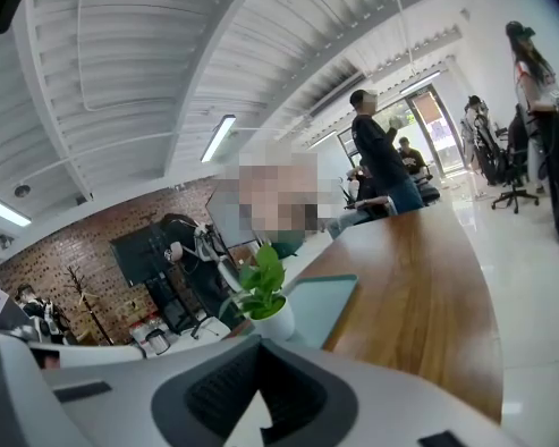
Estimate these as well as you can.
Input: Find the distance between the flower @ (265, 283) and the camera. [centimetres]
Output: 34 cm.
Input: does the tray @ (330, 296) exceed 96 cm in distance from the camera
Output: No.
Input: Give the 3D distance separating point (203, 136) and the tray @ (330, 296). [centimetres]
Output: 354 cm.
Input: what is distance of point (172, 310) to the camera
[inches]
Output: 91 in.
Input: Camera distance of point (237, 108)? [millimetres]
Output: 2750 mm.
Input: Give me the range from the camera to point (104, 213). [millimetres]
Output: 2215 mm.
